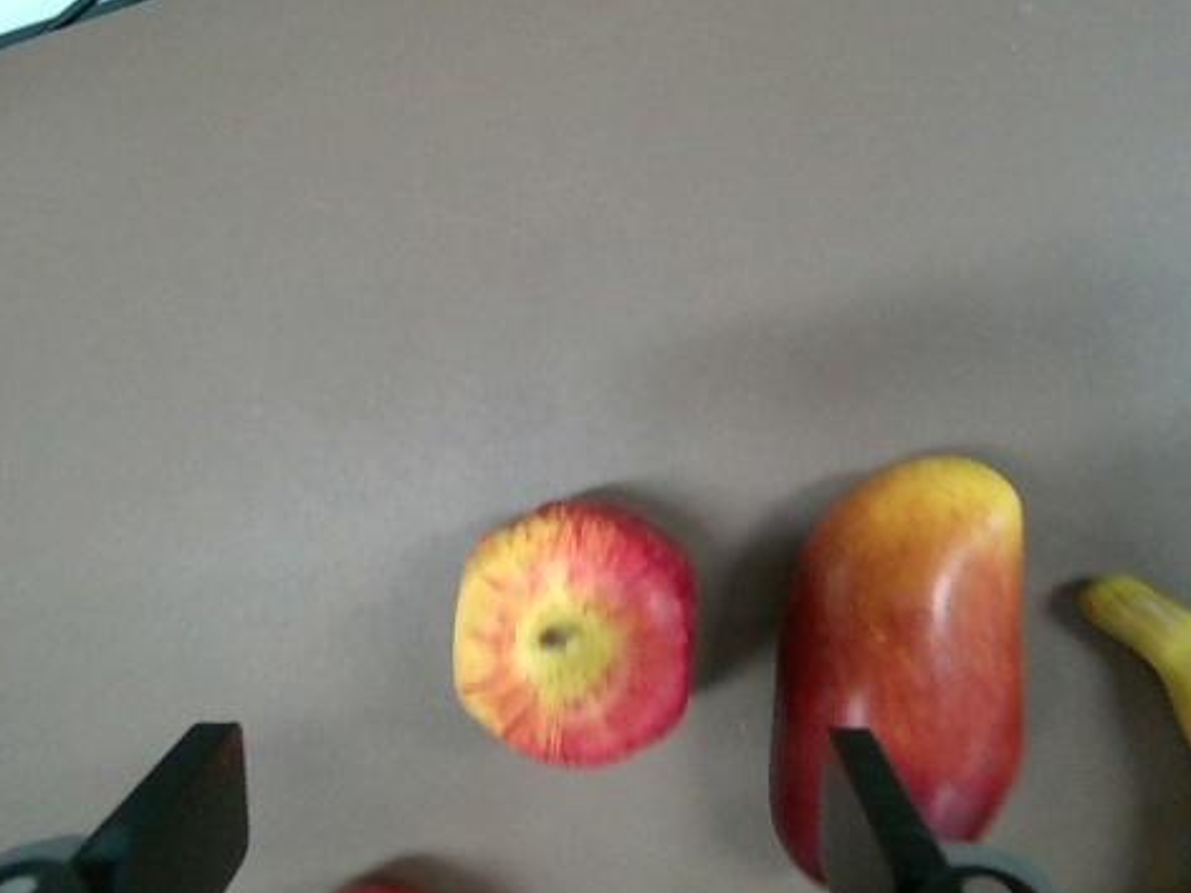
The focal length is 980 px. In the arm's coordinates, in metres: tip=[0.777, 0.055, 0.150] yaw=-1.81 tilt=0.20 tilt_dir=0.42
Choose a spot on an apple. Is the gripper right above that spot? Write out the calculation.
Apple: at (572, 628)
Spot straight below the gripper: (595, 677)
Offset right in the picture ~ -0.005 m
Offset up in the picture ~ 0.012 m
Picture right, in the arm's axes = (cos(yaw), sin(yaw)) = (cos(-1.81), sin(-1.81)) = (-0.237, -0.972)
Picture up, in the arm's axes = (-sin(yaw), cos(yaw)) = (0.972, -0.237)
Move = offset right * picture right + offset up * picture up = -0.005 * (-0.237, -0.972) + 0.012 * (0.972, -0.237) = (0.013, 0.002) m
Target = tip + move = (0.777, 0.055) + (0.013, 0.002) = (0.790, 0.057) m
Distance to move = sqrt(0.013**2 + 0.002**2) = 0.013 m
Lined up (within 0.02 m)? 0.013 < 0.02, so yes
